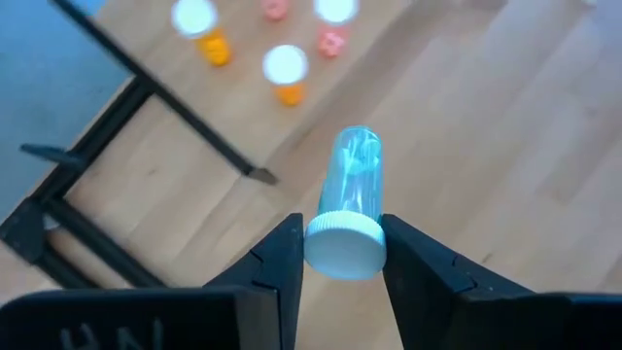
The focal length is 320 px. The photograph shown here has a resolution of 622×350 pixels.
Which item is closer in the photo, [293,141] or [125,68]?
[125,68]

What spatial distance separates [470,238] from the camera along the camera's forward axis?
419mm

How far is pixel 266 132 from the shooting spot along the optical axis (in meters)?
0.27

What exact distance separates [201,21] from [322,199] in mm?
167

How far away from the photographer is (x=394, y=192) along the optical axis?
1.370 ft

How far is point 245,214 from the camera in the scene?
0.41 meters

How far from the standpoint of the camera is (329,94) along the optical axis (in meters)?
0.28

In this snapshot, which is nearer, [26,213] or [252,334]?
[252,334]

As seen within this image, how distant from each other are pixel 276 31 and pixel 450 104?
0.27 meters

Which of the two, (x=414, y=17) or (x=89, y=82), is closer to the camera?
(x=89, y=82)

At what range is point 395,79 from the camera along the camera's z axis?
423 millimetres

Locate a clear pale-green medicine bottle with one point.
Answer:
(354, 180)

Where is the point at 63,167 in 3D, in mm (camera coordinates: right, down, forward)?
(-309, -13, 385)

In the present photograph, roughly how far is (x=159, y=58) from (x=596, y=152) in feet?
1.81

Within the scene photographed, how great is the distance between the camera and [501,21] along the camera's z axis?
43.4 centimetres

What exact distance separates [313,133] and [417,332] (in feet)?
1.16

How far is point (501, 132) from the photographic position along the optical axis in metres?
0.43

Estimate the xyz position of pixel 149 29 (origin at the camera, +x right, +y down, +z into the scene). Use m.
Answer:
(-0.138, -0.125, 0.263)
